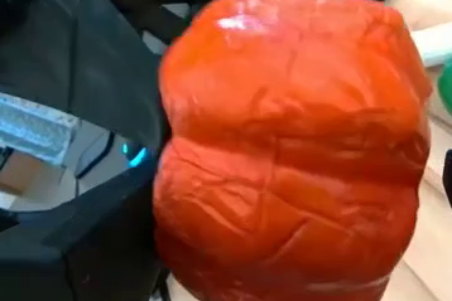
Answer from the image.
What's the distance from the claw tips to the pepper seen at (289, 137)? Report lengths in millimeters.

It measures 44 mm.

